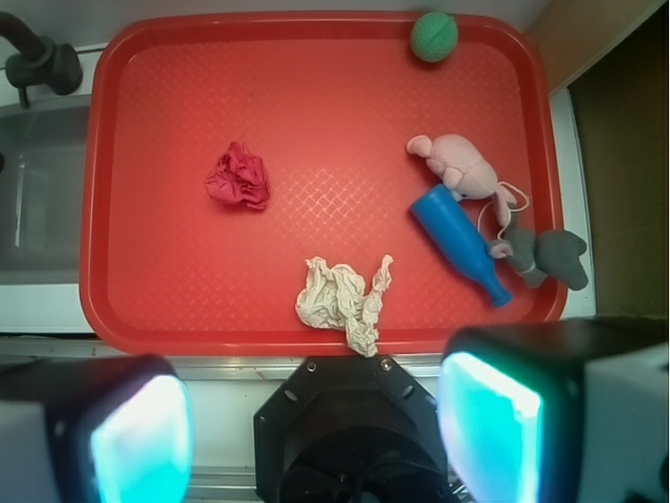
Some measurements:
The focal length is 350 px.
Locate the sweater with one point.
sweater not found
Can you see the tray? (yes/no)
yes
